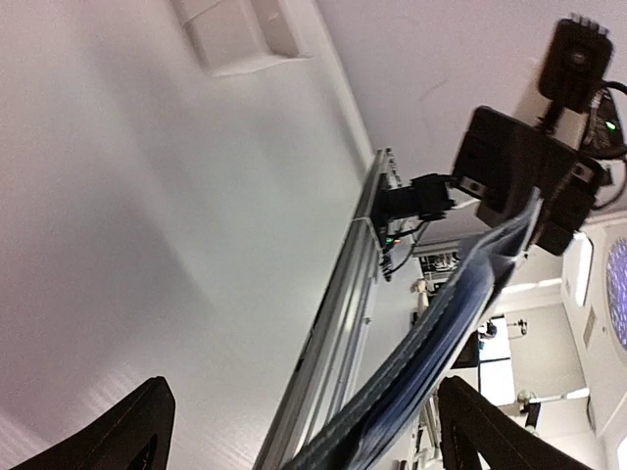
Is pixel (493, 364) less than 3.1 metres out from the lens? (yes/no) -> No.
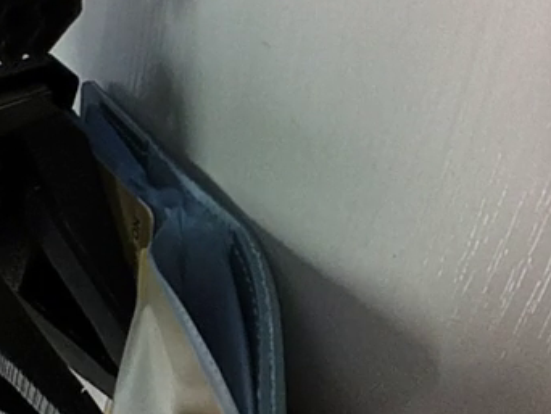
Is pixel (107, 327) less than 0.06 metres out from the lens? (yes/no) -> No.
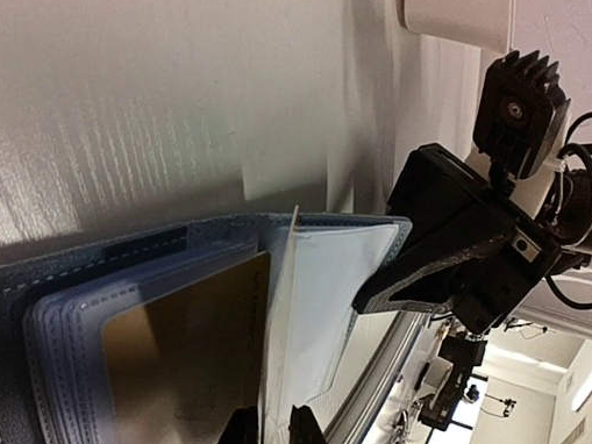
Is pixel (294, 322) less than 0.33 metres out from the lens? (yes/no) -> Yes.
